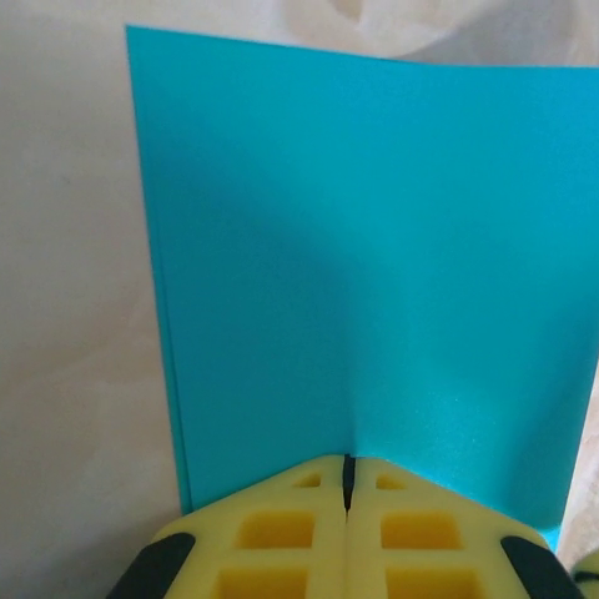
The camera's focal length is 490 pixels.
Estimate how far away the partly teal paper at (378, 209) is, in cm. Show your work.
Actual size ≈ 6.5 cm
Endpoints: (358, 454), (391, 61)
Size in pixels = √((391 - 358)² + (454 - 61)²) = 394 px
Distance = focal length × actual size / size in pixels = 490 × 6.5 / 394 = 8.1 cm
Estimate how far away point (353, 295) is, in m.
0.077
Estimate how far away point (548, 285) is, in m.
0.102
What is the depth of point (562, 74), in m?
0.086
